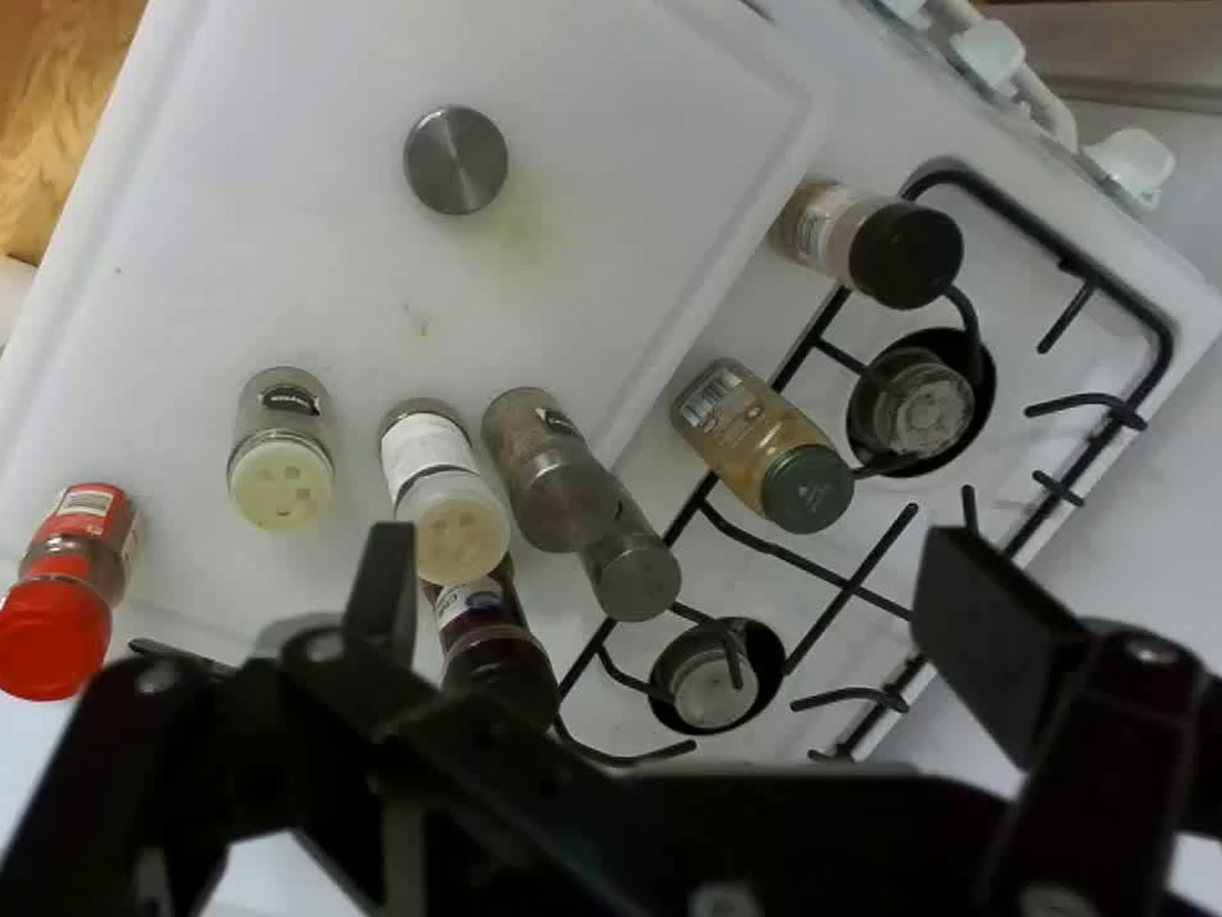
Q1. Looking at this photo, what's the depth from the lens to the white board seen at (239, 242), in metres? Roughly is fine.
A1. About 0.41 m.

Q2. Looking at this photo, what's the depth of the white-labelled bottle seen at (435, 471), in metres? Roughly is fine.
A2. About 0.39 m.

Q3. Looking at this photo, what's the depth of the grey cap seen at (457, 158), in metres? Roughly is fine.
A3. About 0.40 m.

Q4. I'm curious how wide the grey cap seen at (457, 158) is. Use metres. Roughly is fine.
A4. 0.04 m, roughly.

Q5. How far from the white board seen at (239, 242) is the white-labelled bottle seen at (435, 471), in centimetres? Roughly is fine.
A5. 14 cm

